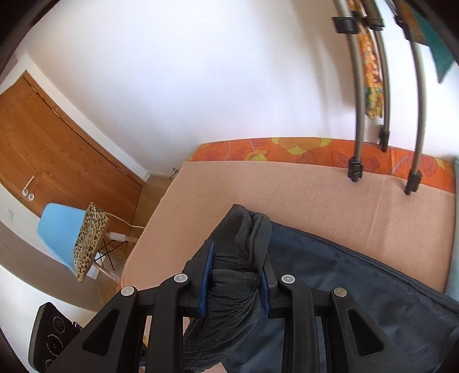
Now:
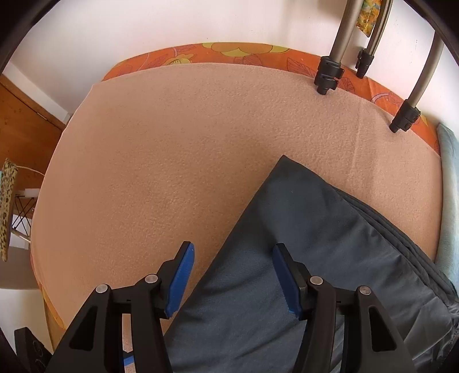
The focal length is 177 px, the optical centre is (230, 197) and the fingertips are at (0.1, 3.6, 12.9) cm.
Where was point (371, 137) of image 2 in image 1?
[387, 207]
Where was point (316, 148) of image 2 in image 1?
[348, 225]
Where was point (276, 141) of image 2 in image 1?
[324, 225]
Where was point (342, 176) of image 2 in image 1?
[363, 242]
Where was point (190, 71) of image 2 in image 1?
[267, 169]
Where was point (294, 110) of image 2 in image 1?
[336, 200]
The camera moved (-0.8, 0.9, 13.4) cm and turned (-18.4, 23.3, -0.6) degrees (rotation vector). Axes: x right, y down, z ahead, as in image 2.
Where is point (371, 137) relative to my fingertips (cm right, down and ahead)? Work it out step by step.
Same point in image 1: (387, 207)
Lens distortion: too large to triangulate
Depth by eye ≈ 14.7 cm
Right of the camera ≈ 16.3 cm
Down from the camera ≈ -7.0 cm
From the fingertips = (right, down, depth) − fingertips = (16.3, -7.0, 14.7) − (0.1, 3.6, 12.9) = (16.2, -10.6, 1.8) cm
Would closing now pinch that exact spot? no
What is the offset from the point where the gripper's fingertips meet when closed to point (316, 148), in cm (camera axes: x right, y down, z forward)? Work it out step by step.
Same point in image 1: (348, 225)
Lens distortion: too large to triangulate
Depth by eye ≈ 15.6 cm
Right of the camera ≈ 8.5 cm
Down from the camera ≈ -4.8 cm
From the fingertips = (right, down, depth) − fingertips = (8.5, -4.8, 15.6) − (0.1, 3.6, 12.9) = (8.4, -8.4, 2.7) cm
Would closing now pinch that exact spot? no
